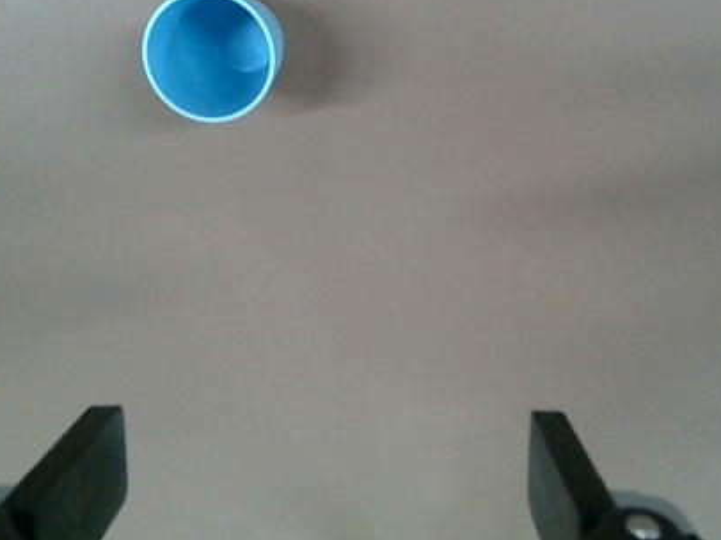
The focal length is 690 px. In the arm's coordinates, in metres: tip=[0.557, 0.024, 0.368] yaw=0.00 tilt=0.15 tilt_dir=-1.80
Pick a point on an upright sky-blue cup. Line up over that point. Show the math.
Upright sky-blue cup: pixel (210, 54)
Spot straight below the gripper: (376, 126)
Error right in the picture ~ -0.119 m
Error up in the picture ~ 0.058 m
Picture right, in the arm's axes = (cos(yaw), sin(yaw)) = (cos(0.00), sin(0.00)) = (1.000, 0.000)
Picture up, in the arm's axes = (-sin(yaw), cos(yaw)) = (0.000, 1.000)
Move = error right * picture right + error up * picture up = -0.119 * (1.000, 0.000) + 0.058 * (0.000, 1.000) = (-0.119, 0.058) m
New position = tip + move = (0.557, 0.024) + (-0.119, 0.058) = (0.438, 0.082) m
Length of the move = sqrt((-0.119)**2 + 0.058**2) = 0.132 m
Lined up before the move (within 0.02 m)? 0.132 >= 0.02, so no
